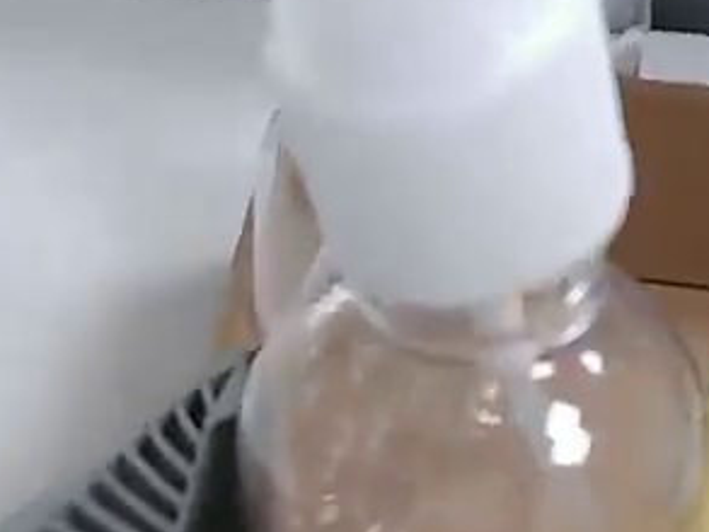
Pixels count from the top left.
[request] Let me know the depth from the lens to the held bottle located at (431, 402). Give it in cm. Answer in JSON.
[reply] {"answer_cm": 9.3}
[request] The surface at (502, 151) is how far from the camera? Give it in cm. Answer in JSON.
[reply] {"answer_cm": 7.8}
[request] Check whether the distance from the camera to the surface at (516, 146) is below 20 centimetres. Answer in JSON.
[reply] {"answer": true}
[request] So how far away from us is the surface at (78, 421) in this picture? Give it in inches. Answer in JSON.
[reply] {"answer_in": 8.6}
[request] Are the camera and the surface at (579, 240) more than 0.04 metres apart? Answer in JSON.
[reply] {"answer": true}
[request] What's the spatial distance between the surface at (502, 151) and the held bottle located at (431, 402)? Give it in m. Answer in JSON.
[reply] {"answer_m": 0.025}
